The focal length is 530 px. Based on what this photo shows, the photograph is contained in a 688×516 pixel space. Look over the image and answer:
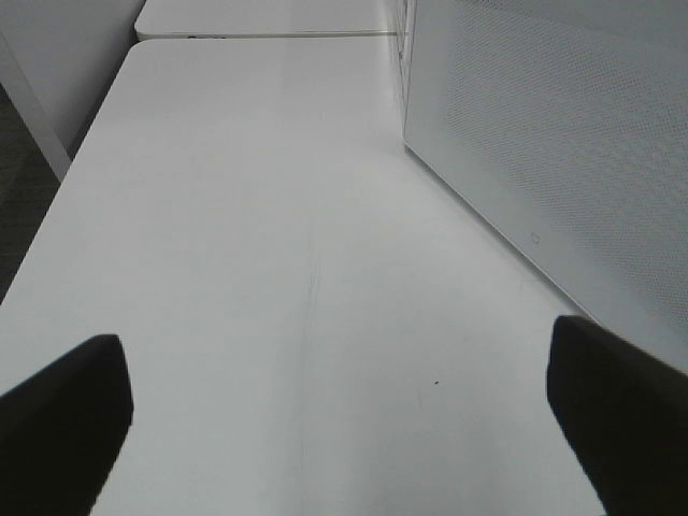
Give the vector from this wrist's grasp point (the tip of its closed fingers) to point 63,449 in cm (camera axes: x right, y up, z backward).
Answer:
(-4.9, -0.6, 2.6)

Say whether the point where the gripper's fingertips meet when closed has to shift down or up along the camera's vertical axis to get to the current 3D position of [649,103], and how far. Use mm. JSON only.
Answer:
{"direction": "up", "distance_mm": 103}

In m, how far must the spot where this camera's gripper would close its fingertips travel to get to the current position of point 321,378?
0.28

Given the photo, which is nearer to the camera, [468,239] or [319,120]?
[468,239]

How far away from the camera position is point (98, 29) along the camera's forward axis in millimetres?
647

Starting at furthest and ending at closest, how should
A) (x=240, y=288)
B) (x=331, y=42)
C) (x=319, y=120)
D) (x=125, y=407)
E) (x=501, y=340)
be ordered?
(x=331, y=42) > (x=319, y=120) > (x=240, y=288) > (x=501, y=340) > (x=125, y=407)

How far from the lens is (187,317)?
0.42 m

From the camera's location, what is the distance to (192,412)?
0.37 m

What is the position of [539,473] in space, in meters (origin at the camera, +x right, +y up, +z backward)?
(0.126, -0.152, -0.341)

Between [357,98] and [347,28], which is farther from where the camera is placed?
[347,28]

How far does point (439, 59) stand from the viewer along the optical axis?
1.440 ft

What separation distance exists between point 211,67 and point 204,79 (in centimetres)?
2.6

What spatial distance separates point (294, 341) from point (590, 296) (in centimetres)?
22.6

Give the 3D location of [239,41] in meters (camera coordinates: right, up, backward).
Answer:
(-0.134, 0.252, -0.697)

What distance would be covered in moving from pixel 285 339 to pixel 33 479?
1.067 feet

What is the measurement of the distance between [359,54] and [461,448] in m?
0.49

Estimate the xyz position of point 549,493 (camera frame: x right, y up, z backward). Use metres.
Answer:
(0.129, -0.161, -0.333)

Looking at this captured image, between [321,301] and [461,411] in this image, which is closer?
[461,411]

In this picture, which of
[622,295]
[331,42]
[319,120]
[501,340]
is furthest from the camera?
[331,42]

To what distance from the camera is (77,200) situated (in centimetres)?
51.2

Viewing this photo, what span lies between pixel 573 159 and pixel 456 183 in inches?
5.70

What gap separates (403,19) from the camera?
57.9 centimetres

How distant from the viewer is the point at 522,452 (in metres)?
0.35

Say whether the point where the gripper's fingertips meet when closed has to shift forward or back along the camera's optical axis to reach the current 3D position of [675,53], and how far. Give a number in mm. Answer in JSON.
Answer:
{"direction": "forward", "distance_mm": 148}

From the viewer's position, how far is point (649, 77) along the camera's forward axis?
0.940ft

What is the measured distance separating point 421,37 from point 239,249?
23.9cm

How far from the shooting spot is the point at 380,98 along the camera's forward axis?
608mm
